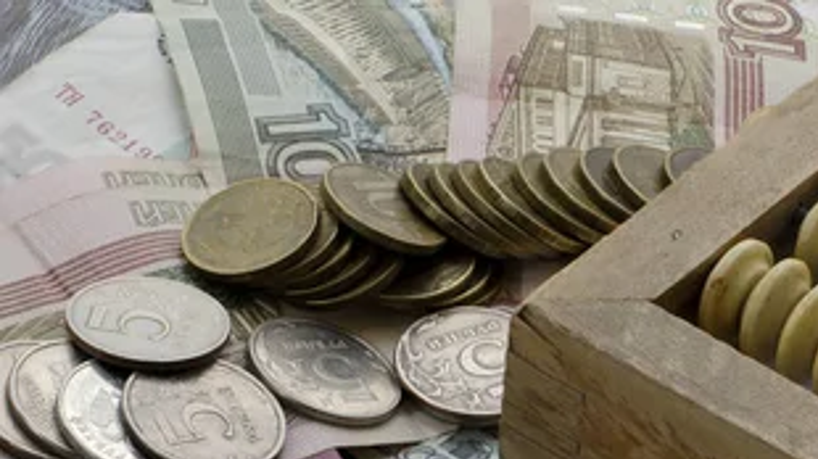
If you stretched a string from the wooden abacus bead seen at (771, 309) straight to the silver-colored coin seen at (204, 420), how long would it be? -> About 0.090 m apart.
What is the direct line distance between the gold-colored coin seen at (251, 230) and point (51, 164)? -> My estimate is 0.040 m.
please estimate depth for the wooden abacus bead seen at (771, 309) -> I'd estimate 0.506 m.
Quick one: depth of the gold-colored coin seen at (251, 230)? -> Close to 0.560 m.
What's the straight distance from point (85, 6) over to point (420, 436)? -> They're about 0.117 m apart.
